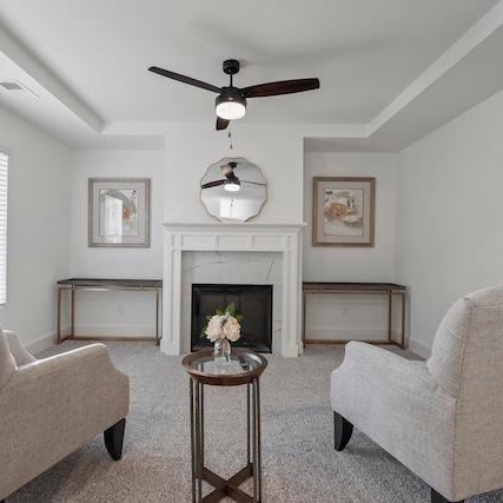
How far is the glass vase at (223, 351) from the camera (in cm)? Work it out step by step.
Edges: (222, 338), (222, 365)
Physical size ≈ 13.3 cm
Size in pixels = 365 - 338 = 27 px
Focal length ≈ 350 px
Depth = focal length × physical size / size in pixels = 350 × 13.3 / 27 = 172.4 cm
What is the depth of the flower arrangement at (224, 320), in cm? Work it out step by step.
Edges: (201, 331), (241, 331)
Physical size ≈ 19.1 cm
Size in pixels = 241 - 201 = 40 px
Depth = focal length × physical size / size in pixels = 350 × 19.1 / 40 = 167.1 cm
